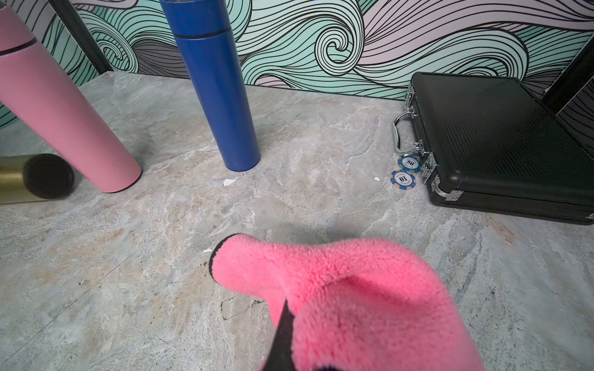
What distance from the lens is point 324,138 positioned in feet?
1.390

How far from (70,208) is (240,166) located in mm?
266

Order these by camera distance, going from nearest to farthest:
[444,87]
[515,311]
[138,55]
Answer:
[515,311], [444,87], [138,55]

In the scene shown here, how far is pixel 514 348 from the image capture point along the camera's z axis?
20.8cm

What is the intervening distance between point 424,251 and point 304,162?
0.730 feet

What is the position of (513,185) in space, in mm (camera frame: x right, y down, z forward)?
(264, 2, 260)

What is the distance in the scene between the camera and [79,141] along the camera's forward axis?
0.274 meters

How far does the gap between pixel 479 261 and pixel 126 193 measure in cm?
52.4

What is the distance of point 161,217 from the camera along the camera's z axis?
31.1 cm

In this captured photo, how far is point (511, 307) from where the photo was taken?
0.231 m

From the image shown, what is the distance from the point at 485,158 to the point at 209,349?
400 millimetres

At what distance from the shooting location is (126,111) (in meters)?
0.501

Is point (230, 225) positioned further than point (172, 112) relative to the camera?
No

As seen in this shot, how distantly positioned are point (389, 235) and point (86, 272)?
15.60 inches

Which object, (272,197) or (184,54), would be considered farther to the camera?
(272,197)

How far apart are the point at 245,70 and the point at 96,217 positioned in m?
0.468

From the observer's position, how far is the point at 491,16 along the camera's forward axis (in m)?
0.401

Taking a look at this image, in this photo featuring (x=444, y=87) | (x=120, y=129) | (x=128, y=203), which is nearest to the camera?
(x=128, y=203)

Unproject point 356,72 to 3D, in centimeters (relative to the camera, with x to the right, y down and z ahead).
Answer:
(13.7, -26.3, 52.8)

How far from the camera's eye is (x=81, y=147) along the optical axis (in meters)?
0.280

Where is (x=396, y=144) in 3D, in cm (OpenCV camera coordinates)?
(17.9, -6.9, 39.5)

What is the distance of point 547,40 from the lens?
404 millimetres

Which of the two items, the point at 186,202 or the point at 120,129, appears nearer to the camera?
the point at 186,202
